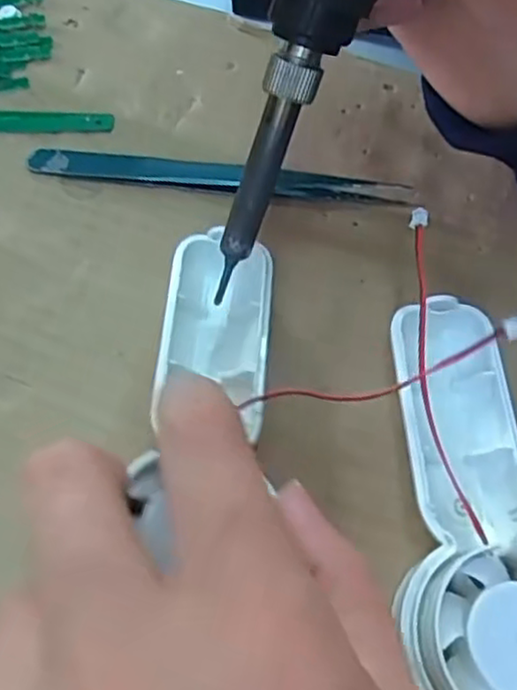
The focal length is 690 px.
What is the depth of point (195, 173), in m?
0.232
